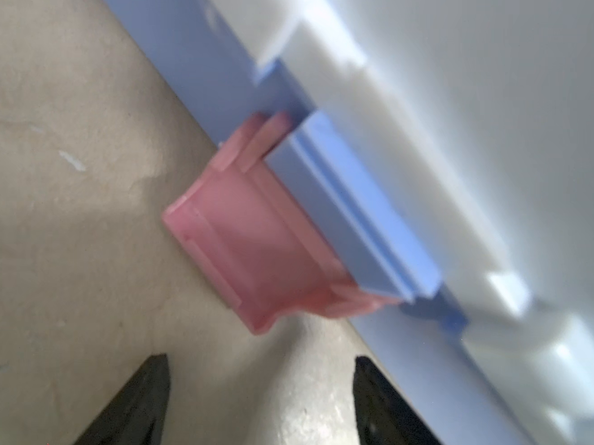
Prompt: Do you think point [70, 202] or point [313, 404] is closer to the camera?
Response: Point [70, 202]

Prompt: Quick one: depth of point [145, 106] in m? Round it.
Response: 0.10 m

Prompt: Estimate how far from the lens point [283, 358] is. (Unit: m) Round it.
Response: 0.12 m

